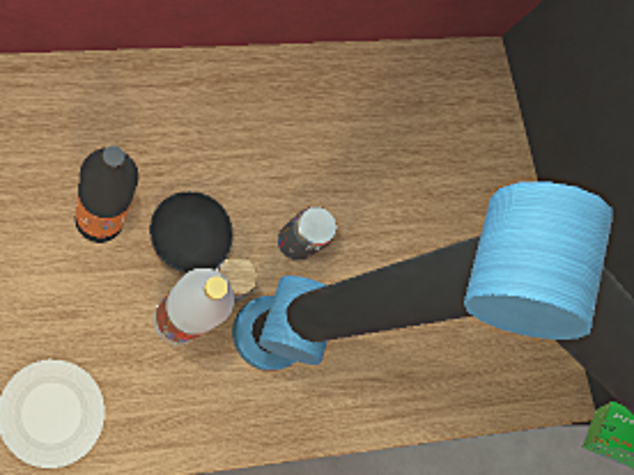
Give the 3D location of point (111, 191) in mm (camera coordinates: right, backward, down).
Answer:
(-294, -984, -67)

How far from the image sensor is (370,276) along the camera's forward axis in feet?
2.898

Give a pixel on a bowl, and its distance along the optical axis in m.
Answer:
(191, 230), 1.272 m

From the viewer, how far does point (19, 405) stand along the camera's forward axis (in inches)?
42.74

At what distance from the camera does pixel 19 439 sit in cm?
106.8

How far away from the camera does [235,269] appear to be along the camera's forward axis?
113.4cm

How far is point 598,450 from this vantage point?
1.216m

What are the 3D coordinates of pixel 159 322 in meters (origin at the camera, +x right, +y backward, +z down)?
(-0.259, -1.145, 0.141)

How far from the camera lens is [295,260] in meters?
1.324

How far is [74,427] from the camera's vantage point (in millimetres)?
1111

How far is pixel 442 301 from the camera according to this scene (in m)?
0.759

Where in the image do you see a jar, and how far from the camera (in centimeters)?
(306, 232), 122.8 centimeters
